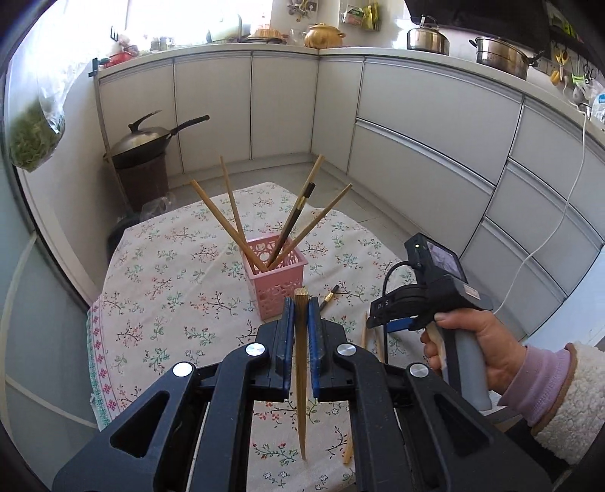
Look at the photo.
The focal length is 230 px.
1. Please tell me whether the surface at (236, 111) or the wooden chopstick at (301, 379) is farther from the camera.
surface at (236, 111)
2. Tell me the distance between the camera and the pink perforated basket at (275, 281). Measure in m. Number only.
0.298
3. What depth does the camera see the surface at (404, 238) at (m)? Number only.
0.970
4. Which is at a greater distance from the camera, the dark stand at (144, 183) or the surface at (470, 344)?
dark stand at (144, 183)
